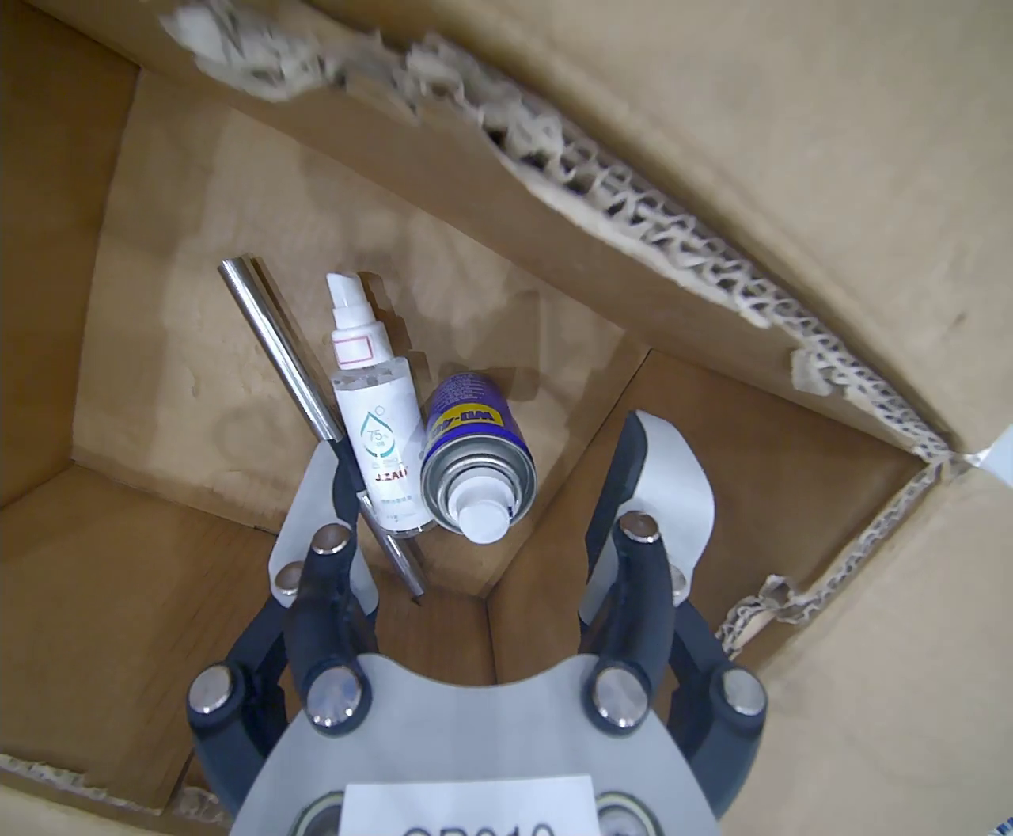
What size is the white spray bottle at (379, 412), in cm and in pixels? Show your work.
Actual size ~ 14.1 cm
Endpoints: (346, 276), (410, 535)
Size in pixels = sqrt((410 - 346)**2 + (535 - 276)**2) = 267 px
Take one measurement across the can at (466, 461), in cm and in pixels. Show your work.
Actual size ~ 4.4 cm
Endpoints: (421, 482), (522, 436)
Size in pixels = sqrt((522 - 421)**2 + (482 - 436)**2) = 111 px
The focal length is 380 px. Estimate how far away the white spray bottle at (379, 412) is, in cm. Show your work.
Depth = focal length * actual size / size in pixels = 380 * 14.1 / 267 = 20.1 cm
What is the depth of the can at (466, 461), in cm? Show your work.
Depth = focal length * actual size / size in pixels = 380 * 4.4 / 111 = 15.1 cm
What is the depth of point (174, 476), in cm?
22.7
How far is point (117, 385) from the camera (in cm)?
20.3
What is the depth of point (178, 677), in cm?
16.3
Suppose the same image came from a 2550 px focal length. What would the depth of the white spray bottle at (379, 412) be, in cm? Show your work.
Depth = focal length * actual size / size in pixels = 2550 * 14.1 / 267 = 134.7 cm
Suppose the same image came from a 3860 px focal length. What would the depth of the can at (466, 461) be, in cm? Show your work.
Depth = focal length * actual size / size in pixels = 3860 * 4.4 / 111 = 153.0 cm
